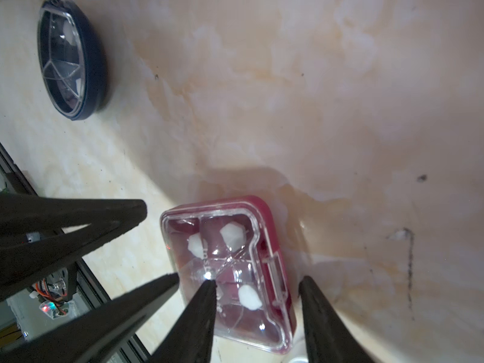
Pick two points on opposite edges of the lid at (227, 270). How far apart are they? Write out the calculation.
True span ≈ 7.0 cm
Edges: (211, 201), (245, 343)
Apparent span = √((245 - 211)² + (343 - 201)²) = 146 px
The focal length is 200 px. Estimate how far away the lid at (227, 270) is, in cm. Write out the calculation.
Distance = focal length · true span / apparent span = 200 · 7.0 / 146 = 9.6 cm
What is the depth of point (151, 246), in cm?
15.9
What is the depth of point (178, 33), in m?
0.108
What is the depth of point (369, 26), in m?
0.069
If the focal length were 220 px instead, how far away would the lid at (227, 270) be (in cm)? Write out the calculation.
Distance = focal length · true span / apparent span = 220 · 7.0 / 146 = 10.5 cm
